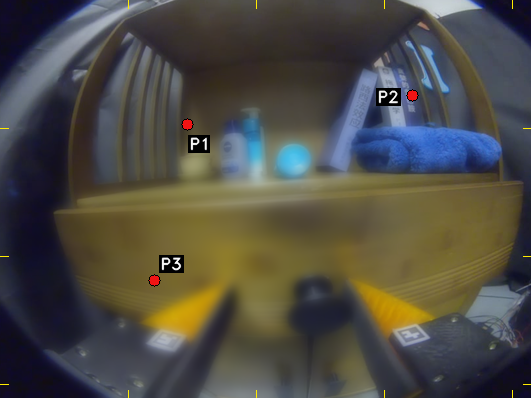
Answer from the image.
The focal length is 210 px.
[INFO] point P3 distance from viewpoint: 15.9 centimetres
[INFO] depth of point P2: 29.2 centimetres
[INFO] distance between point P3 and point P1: 46.9 centimetres
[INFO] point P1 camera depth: 50.2 centimetres
